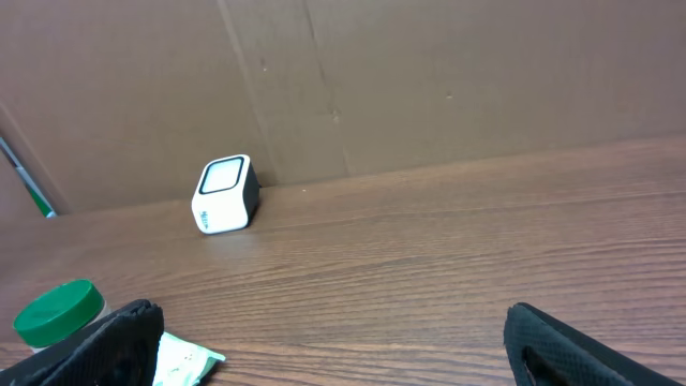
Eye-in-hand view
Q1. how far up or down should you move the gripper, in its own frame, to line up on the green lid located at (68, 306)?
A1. The TCP, moving up or down in the gripper frame to center on the green lid located at (68, 306), needs to go 16.0 centimeters down.

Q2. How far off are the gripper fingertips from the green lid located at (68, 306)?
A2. Around 34.8 centimeters to the green lid located at (68, 306).

